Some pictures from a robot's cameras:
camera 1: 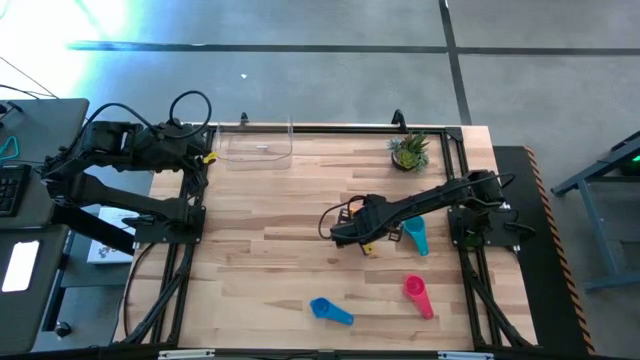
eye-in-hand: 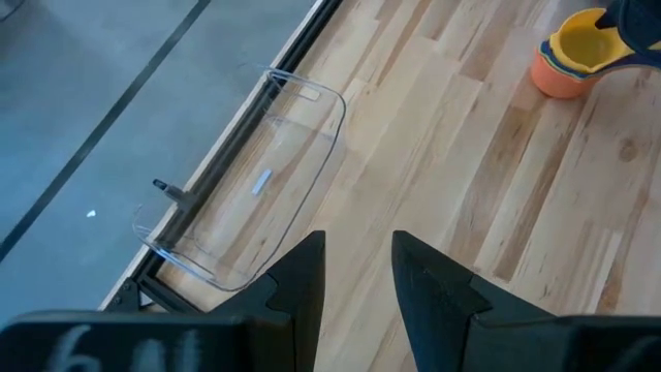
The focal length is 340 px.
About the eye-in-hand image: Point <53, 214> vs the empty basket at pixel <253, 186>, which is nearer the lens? The empty basket at pixel <253, 186>.
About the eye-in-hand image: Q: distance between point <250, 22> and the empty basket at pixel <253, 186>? Around 1.641 m.
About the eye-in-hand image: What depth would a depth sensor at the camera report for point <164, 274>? Around 0.461 m.
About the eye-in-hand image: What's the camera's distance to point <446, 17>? Around 0.535 m.
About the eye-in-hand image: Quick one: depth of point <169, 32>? Around 1.901 m.
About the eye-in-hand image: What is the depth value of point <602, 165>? Around 0.418 m.
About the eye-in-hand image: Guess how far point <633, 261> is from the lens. Around 0.377 m.
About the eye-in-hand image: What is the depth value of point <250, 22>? Around 1.814 m.
